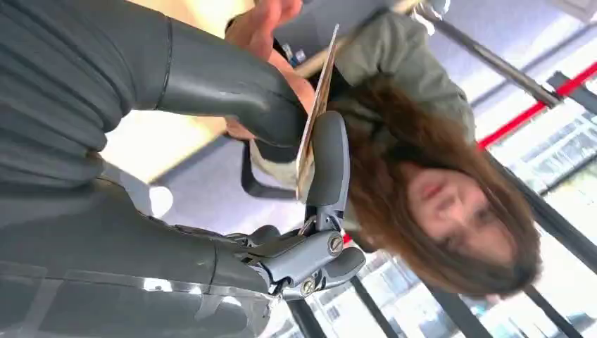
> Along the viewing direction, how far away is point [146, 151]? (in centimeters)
Estimated at 54.1cm.
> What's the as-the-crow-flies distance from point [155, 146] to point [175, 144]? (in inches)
It comes to 1.5in.
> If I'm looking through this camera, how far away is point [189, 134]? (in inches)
Somewhere near 22.6in.
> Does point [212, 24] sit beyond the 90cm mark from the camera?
Nope
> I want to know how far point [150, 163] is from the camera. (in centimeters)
That's 56.7cm.
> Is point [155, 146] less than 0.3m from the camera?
Nope
